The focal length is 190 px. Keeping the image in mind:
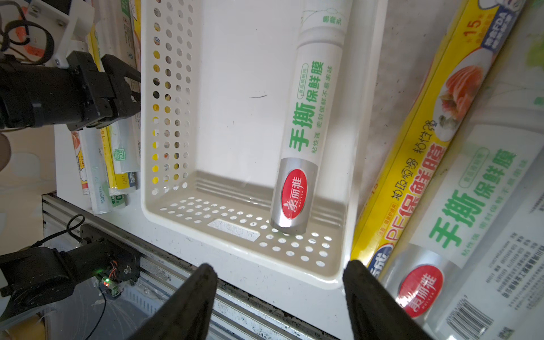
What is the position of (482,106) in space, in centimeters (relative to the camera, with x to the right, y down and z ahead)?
(16.8, -4.6, 15.2)

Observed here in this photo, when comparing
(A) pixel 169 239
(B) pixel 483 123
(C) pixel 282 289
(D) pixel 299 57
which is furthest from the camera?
(A) pixel 169 239

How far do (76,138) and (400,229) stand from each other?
1.882 feet

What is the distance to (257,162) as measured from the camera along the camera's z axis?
266mm

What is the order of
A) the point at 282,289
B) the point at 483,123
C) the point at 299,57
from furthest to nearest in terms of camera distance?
the point at 282,289, the point at 299,57, the point at 483,123

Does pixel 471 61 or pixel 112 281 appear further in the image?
pixel 112 281

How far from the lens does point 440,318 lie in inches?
6.82

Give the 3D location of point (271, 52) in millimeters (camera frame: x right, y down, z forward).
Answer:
(-2, -138, 244)

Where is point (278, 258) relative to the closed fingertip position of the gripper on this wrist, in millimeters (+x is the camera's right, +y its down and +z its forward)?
(4, 33, 92)

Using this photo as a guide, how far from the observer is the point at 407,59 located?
19.5 centimetres

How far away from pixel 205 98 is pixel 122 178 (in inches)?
8.59

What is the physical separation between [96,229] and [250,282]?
403 millimetres

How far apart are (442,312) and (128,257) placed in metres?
0.507

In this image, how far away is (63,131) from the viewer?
1.432ft

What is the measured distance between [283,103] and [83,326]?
2.411 feet

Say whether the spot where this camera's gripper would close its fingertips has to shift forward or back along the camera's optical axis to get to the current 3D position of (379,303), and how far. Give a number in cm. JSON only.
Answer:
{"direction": "back", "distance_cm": 2.4}

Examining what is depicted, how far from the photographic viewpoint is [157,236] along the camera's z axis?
14.57 inches

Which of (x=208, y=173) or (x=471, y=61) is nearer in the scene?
(x=471, y=61)

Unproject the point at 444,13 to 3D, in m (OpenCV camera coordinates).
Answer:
(0.164, -0.138, 0.182)

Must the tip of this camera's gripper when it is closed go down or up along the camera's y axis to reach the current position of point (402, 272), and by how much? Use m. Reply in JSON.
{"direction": "down", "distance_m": 0.041}

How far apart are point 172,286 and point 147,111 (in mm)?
306

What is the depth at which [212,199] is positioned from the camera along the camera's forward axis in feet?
0.956

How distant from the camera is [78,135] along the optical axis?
1.265ft

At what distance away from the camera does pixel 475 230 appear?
0.150 meters

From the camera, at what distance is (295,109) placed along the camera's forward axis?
0.647 feet

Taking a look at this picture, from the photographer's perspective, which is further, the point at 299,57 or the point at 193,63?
the point at 193,63

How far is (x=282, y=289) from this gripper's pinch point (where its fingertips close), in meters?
0.214
